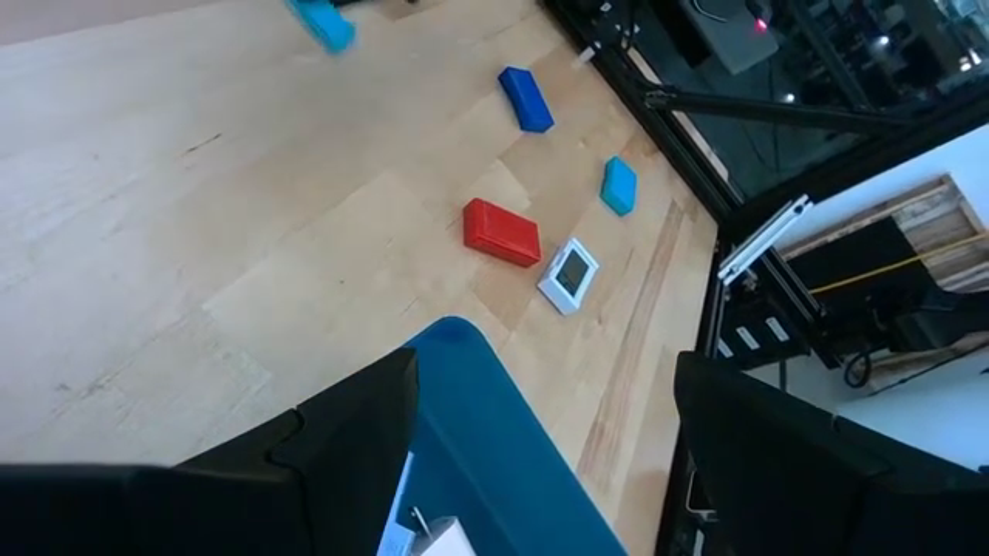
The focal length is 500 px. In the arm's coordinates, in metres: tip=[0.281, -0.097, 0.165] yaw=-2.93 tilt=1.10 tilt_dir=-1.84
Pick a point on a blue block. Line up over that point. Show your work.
Blue block: at (516, 77)
Where the gripper would land: (260, 484)
Gap right in the picture: about 0.134 m
Gap up in the picture: about 0.378 m
Picture right, in the arm's axes = (cos(yaw), sin(yaw)) = (cos(-2.93), sin(-2.93)) = (-0.978, -0.210)
Picture up, in the arm's axes = (-sin(yaw), cos(yaw)) = (0.210, -0.978)
Move = gap right * picture right + gap up * picture up = 0.134 * (-0.978, -0.210) + 0.378 * (0.210, -0.978) = (-0.052, -0.398) m
Target = tip + move = (0.281, -0.097) + (-0.052, -0.398) = (0.229, -0.495) m
Length of the move = sqrt((-0.052)^2 + (-0.398)^2) = 0.401 m
Lined up to begin with (within 0.02 m)? 0.401 >= 0.02, so no
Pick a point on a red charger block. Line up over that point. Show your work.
Red charger block: at (499, 232)
Where the gripper would land: (260, 484)
Gap right in the picture: about 0.118 m
Gap up in the picture: about 0.185 m
Picture right, in the arm's axes = (cos(yaw), sin(yaw)) = (cos(-2.93), sin(-2.93)) = (-0.978, -0.210)
Picture up, in the arm's axes = (-sin(yaw), cos(yaw)) = (0.210, -0.978)
Move = gap right * picture right + gap up * picture up = 0.118 * (-0.978, -0.210) + 0.185 * (0.210, -0.978) = (-0.077, -0.206) m
Target = tip + move = (0.281, -0.097) + (-0.077, -0.206) = (0.204, -0.303) m
Length of the move = sqrt((-0.077)^2 + (-0.206)^2) = 0.220 m
Lined up to begin with (within 0.02 m)? 0.220 >= 0.02, so no
